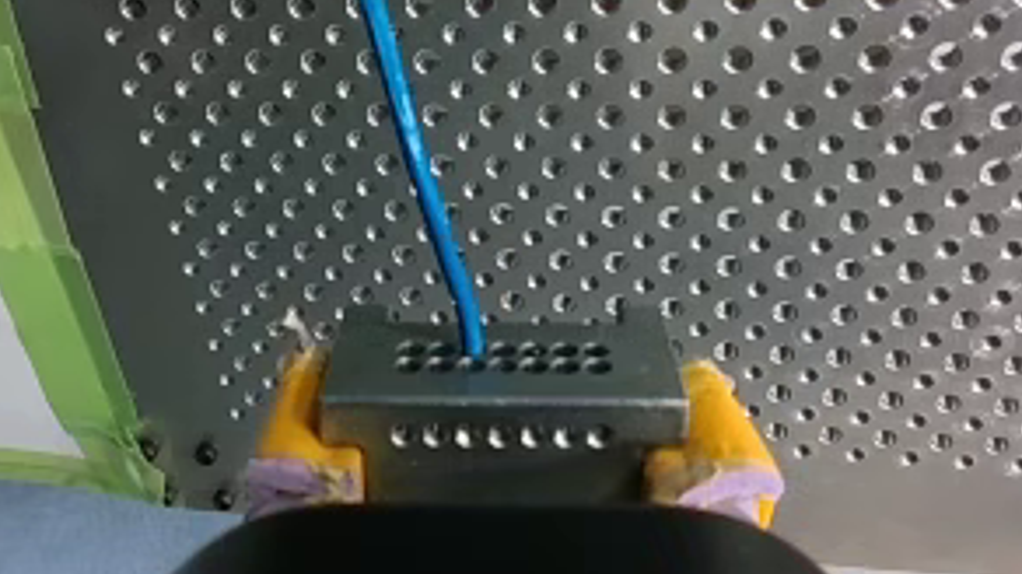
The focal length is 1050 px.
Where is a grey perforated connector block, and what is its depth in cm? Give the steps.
Position in the image: (530, 425)
Edges: (323, 404), (683, 409)
Span in the image = √((683 - 323)² + (409 - 404)²) = 360 px
True span ≈ 4.0 cm
Depth = focal length · true span / span in the image = 1050 · 4.0 / 360 = 11.7 cm
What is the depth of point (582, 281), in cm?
38.9
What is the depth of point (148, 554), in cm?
63.8
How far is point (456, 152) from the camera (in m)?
0.365
